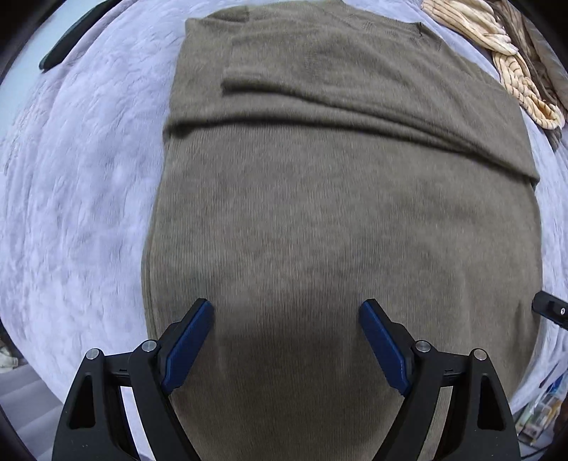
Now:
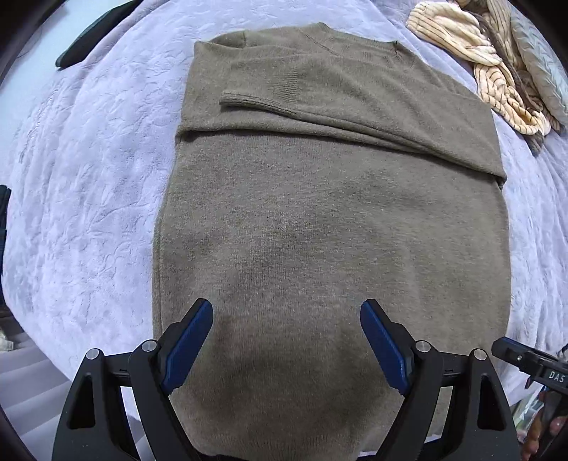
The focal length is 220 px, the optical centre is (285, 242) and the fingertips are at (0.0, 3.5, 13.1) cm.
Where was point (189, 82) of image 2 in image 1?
[180, 64]
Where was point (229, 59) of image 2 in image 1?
[229, 35]
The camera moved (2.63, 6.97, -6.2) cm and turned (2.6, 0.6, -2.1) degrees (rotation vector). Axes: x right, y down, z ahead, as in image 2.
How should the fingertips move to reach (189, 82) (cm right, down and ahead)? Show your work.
Match in image 1: (180, 64)
Lens distortion: too large to triangulate
Estimated depth ~ 18.1 cm
Right of the camera ~ -10.9 cm
Down from the camera ~ -18.0 cm
From the fingertips = (right, down, depth) - fingertips = (-10.9, -18.0, 18.1) - (0.0, 3.5, 13.1) = (-10.9, -21.5, 5.0) cm
Would closing now pinch that exact spot? no
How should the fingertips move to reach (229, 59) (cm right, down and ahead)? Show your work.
Match in image 1: (229, 35)
Lens distortion: too large to triangulate
Estimated depth ~ 18.4 cm
Right of the camera ~ -6.7 cm
Down from the camera ~ -21.4 cm
From the fingertips = (right, down, depth) - fingertips = (-6.7, -21.4, 18.4) - (0.0, 3.5, 13.1) = (-6.7, -24.9, 5.3) cm
Would closing now pinch that exact spot? no
